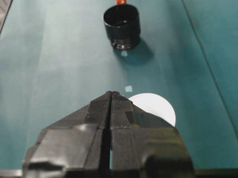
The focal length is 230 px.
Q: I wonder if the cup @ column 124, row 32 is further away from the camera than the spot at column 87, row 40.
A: no
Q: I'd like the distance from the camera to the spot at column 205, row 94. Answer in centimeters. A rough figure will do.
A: 40 centimeters
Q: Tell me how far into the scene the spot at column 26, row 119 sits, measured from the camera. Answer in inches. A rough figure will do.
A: 17 inches
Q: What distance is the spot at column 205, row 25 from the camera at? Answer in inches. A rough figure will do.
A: 20 inches
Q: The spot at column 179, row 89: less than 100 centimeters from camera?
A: yes
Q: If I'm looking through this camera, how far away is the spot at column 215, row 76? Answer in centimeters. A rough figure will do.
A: 42 centimeters
